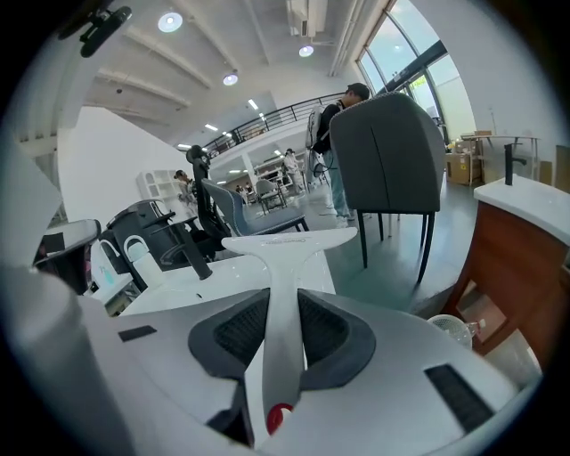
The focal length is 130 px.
### What's the distance from my viewpoint to point 189,277?
Options: 0.188 m | 0.377 m | 0.094 m | 0.754 m
0.377 m

### point 215,287 further than 0.2 m from cam
Options: No | Yes
Yes

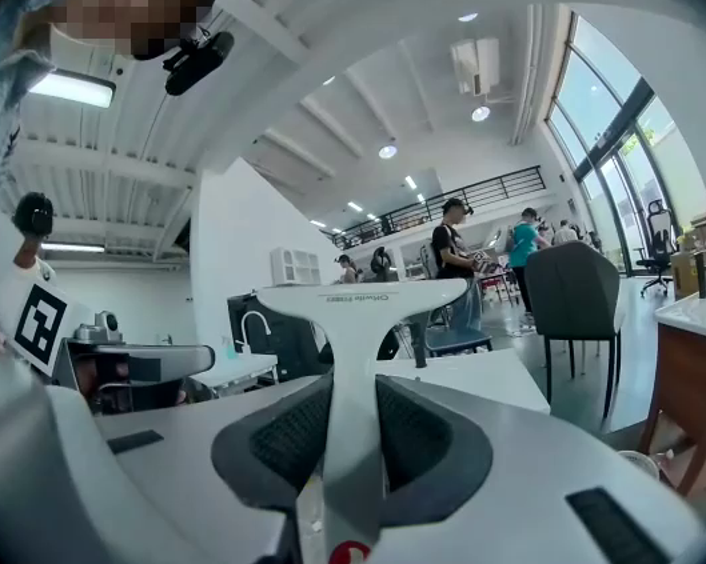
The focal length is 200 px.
### What's the distance from my viewpoint to point 393,242?
Options: 29.568 m | 2.845 m | 6.209 m | 13.550 m
6.209 m

### the handle at 339,383 further than 0.07 m from cam
Options: Yes | No
Yes

